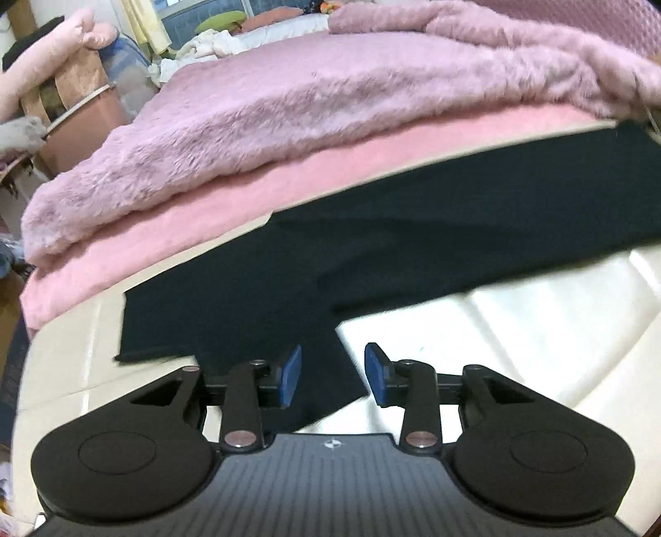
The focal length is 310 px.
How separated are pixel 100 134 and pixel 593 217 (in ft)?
6.321

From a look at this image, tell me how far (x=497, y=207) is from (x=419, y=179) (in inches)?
3.79

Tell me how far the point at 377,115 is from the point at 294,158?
13.1cm

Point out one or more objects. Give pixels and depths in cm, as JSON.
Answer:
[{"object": "pink blanket", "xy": [288, 136], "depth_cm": 37.4}]

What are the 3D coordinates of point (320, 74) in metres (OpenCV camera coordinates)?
(-0.016, -0.292, 0.377)

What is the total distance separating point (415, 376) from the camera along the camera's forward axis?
0.091 metres

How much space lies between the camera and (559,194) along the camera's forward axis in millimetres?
269

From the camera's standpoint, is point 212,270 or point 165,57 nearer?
point 212,270

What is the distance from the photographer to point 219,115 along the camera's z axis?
35.3cm

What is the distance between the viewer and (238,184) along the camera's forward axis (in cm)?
38.5

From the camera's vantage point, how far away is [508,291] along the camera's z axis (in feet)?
0.723

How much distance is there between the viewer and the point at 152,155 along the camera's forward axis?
0.343 metres

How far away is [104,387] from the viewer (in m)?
0.239

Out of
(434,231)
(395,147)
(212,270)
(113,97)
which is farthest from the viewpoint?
(113,97)

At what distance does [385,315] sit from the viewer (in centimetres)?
23.4

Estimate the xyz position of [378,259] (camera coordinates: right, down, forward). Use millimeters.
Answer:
(41, -14, 265)

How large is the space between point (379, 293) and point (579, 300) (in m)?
0.176

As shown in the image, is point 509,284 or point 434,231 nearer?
point 509,284
